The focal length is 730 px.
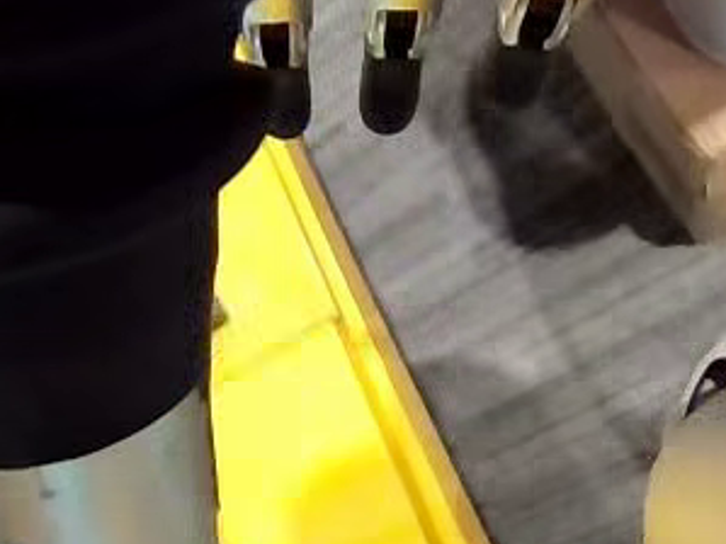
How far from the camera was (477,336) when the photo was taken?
2.145 ft

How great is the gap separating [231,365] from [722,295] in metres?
0.375

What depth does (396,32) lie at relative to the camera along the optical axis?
0.521ft

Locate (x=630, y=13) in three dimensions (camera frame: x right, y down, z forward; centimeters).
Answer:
(15.1, -14.8, 44.8)

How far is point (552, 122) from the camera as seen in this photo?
0.670m

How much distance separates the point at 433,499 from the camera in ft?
1.408

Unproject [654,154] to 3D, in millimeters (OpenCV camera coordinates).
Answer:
(200, -82, 540)

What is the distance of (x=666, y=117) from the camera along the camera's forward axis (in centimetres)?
45.7

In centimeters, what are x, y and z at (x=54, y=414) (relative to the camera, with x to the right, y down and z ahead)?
(-2.3, 1.1, 5.3)

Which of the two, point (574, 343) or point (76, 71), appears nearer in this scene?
point (76, 71)

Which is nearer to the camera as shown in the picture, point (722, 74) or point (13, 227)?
point (13, 227)

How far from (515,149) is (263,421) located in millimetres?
352

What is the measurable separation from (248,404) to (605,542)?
304 mm

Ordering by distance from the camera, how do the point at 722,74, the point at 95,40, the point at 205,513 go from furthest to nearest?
the point at 722,74
the point at 205,513
the point at 95,40

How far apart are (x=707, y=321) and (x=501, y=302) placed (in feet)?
0.505

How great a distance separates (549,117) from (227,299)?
34.4 centimetres

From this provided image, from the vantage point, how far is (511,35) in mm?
154

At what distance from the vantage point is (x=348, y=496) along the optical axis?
44.3 cm

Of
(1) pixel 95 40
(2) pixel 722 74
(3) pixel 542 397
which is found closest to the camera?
(1) pixel 95 40

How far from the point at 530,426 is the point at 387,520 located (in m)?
0.225

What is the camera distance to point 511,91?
18.0cm

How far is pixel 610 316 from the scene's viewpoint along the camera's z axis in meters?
0.617

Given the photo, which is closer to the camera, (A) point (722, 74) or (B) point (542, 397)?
(A) point (722, 74)
